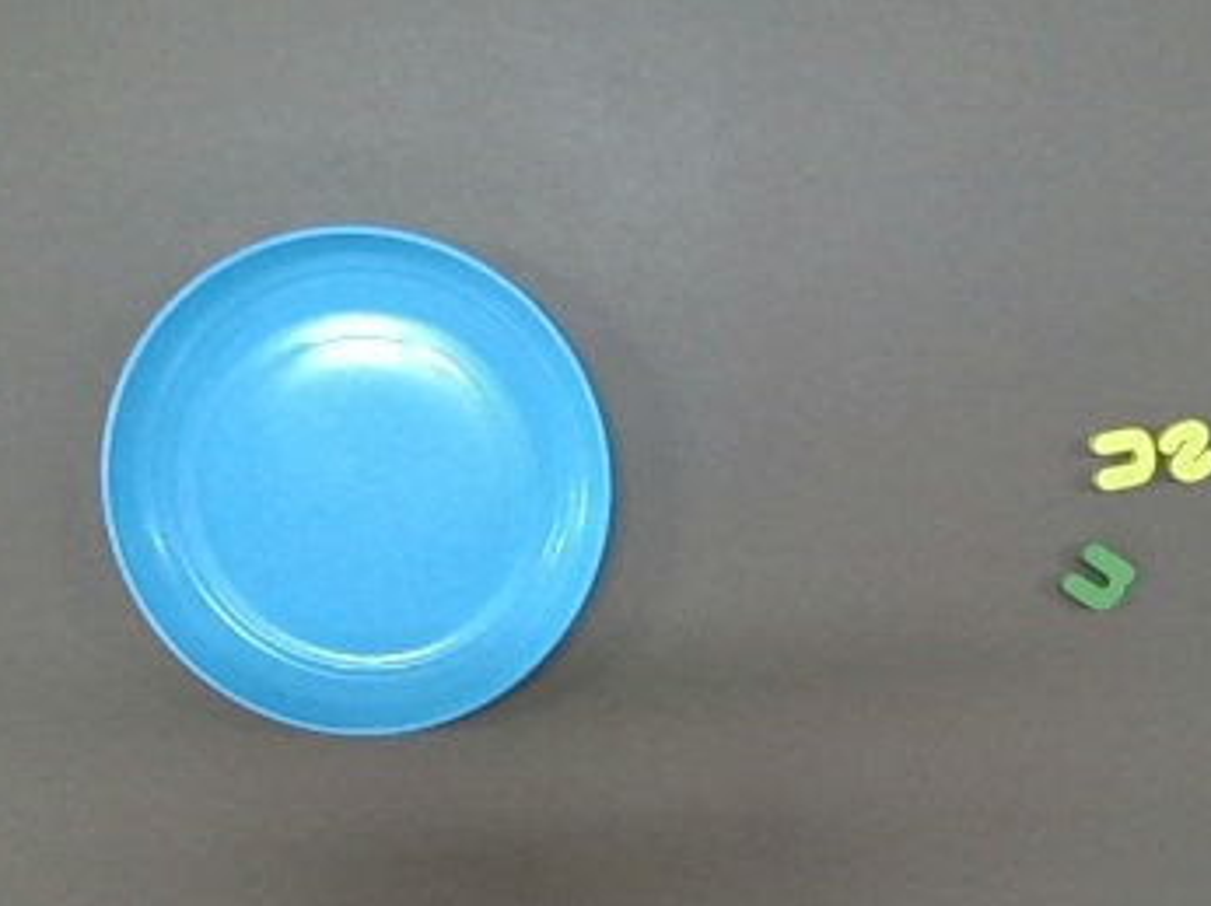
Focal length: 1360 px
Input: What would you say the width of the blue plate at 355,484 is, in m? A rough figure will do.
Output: 0.20 meters
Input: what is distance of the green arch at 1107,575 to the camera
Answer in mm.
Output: 552 millimeters
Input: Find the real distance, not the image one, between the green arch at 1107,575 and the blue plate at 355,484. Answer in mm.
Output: 307 millimeters
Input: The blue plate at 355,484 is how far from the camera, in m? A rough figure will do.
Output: 0.54 meters
